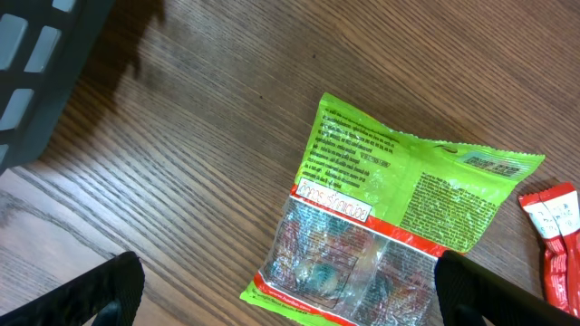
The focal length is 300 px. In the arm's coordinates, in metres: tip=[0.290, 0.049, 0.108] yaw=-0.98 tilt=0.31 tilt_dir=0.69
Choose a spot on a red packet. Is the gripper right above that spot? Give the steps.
Red packet: at (558, 197)
Going straight down, the gripper lands at: (294, 191)
Offset right in the picture ~ 0.184 m
Offset up in the picture ~ -0.004 m
Picture right, in the arm's axes = (cos(yaw), sin(yaw)) = (cos(-0.98), sin(-0.98)) = (0.557, -0.830)
Picture up, in the arm's axes = (-sin(yaw), cos(yaw)) = (0.830, 0.557)
Move = offset right * picture right + offset up * picture up = 0.184 * (0.557, -0.830) + (-0.004) * (0.830, 0.557) = (0.099, -0.155) m
Target = tip + move = (0.290, 0.049) + (0.099, -0.155) = (0.389, -0.106) m
Distance to move = sqrt(0.099**2 + (-0.155)**2) = 0.184 m
Lined up (within 0.02 m)? 0.184 >= 0.02, so no
